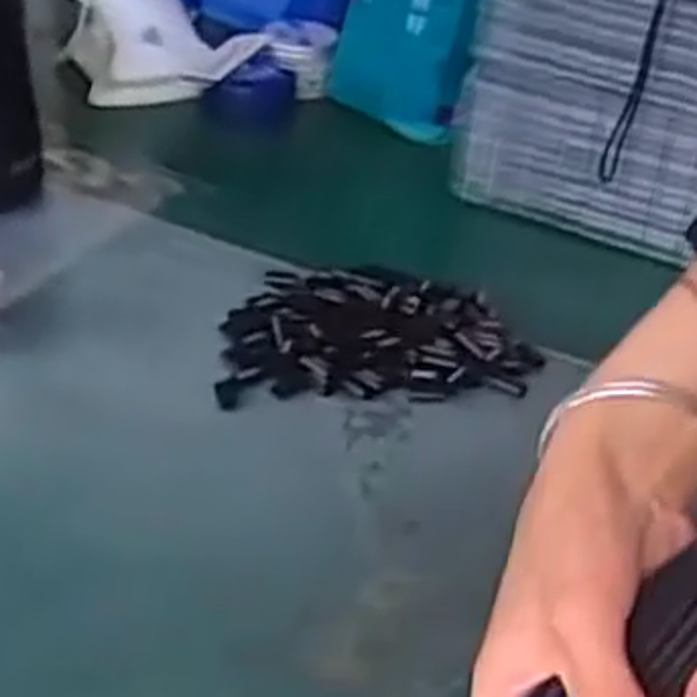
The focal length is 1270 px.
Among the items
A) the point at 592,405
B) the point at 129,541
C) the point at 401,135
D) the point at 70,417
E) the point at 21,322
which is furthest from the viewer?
the point at 401,135

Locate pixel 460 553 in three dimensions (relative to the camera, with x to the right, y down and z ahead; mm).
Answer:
(50, 91, 560)

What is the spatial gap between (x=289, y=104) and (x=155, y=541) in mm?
471

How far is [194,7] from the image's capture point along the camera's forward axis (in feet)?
3.565

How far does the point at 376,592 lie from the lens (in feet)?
1.771

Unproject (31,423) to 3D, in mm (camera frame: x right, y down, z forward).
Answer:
(-154, 37, 625)

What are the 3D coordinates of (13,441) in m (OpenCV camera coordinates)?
(-0.159, 0.045, 0.611)

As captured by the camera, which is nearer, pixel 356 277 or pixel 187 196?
pixel 356 277

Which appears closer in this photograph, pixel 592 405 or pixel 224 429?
pixel 592 405

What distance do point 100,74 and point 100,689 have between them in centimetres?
59.9

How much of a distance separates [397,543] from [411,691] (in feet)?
0.291

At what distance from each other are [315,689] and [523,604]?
12.6 centimetres

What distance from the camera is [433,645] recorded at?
0.513 meters

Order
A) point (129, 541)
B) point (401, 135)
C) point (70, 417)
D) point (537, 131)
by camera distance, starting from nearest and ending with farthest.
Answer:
point (129, 541) < point (70, 417) < point (537, 131) < point (401, 135)

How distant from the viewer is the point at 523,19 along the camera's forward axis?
758mm

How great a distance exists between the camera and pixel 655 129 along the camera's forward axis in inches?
29.86

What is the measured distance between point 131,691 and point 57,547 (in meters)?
0.092

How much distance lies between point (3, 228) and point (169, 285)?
0.379 feet

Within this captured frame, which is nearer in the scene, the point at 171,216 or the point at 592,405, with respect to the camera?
the point at 592,405

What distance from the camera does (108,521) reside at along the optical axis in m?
0.571

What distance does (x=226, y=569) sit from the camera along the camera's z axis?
1.796 feet

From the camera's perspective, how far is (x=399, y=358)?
0.671 meters

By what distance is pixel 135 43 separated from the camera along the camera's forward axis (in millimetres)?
961
